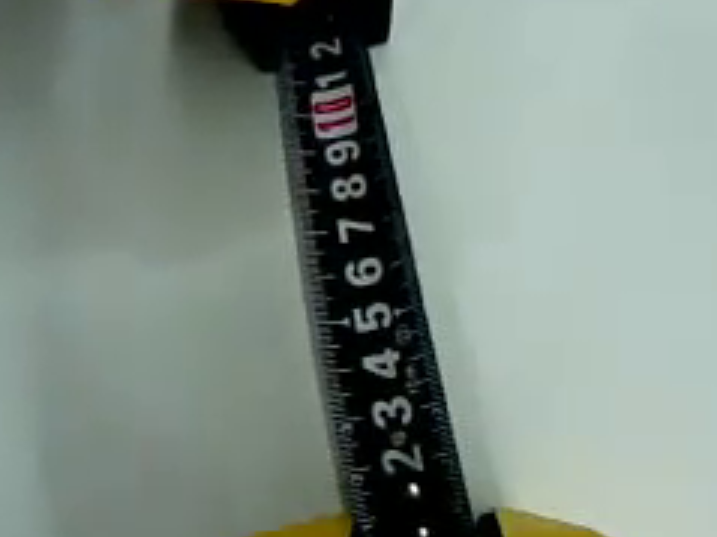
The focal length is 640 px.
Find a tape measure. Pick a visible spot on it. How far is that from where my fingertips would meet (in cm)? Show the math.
Where the fingertips would meet: pixel (450, 507), depth ≈ 12.5 cm
Tape measure: pixel (394, 442), depth ≈ 11.7 cm
Forward = object depth − fingertip depth = 11.7 − 12.5 = -0.8 cm
Right of the fingertips ≈ -1.1 cm
Down from the fingertips ≈ -1.9 cm
Distance = √(forward² + right² + down²) = √((-0.8)² + (-1.1)² + (-1.9)²) = 2.3 cm
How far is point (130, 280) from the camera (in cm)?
15.0
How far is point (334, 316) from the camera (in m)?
0.13
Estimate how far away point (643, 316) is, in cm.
13.7
